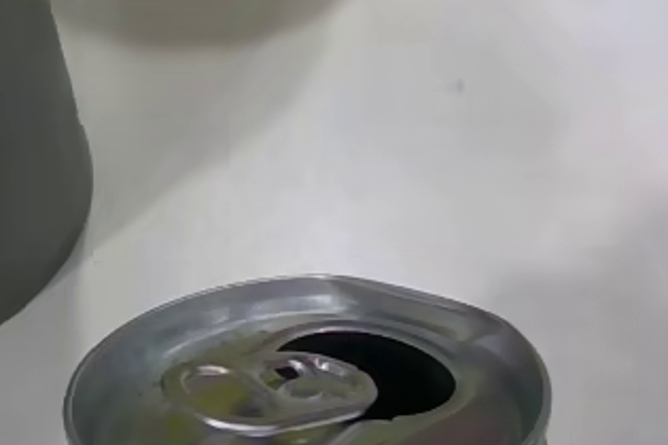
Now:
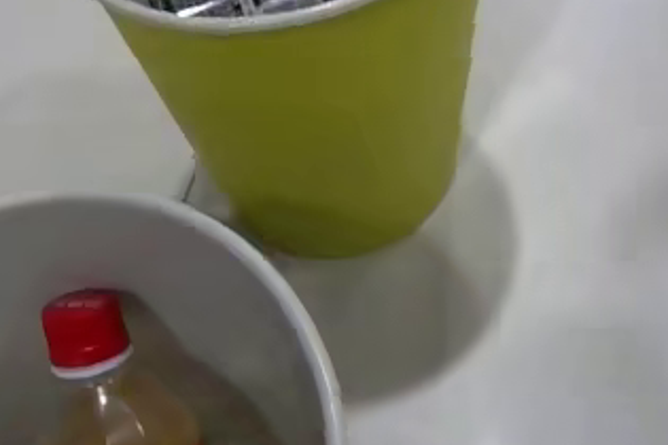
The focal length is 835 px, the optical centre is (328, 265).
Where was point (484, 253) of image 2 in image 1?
out of view
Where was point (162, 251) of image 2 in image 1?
out of view
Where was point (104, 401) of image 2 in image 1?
out of view
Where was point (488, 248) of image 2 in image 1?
out of view
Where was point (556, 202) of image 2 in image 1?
out of view
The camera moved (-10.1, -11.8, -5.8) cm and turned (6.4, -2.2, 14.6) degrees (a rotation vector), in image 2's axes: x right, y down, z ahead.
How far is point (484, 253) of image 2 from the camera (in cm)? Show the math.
In image 1: out of view, so can't triangulate
Depth by eye ≈ 51.3 cm
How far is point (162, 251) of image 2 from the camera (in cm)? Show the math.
In image 1: out of view, so can't triangulate
Depth by eye ≈ 30.2 cm
